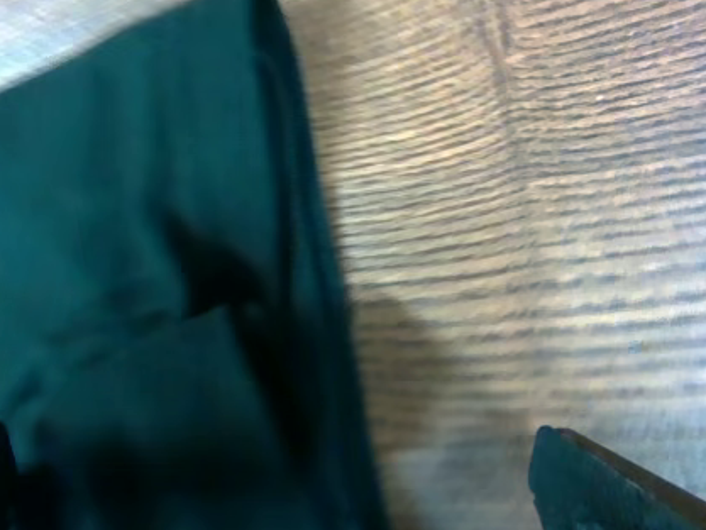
<question>Is it point <49, 58> or point <183, 298> that's farther from the camera?</question>
<answer>point <49, 58></answer>
<question>Kindly provide the distance between point <336, 44> and point <117, 104>. Answer in metres.</question>
<answer>0.055 metres</answer>
<question>In this picture, how far from the camera is point <336, 44>? Answer in metres.</question>
<answer>0.125 metres</answer>
<question>Range to point <554, 12>? Answer in metres.</question>
<answer>0.114 metres</answer>
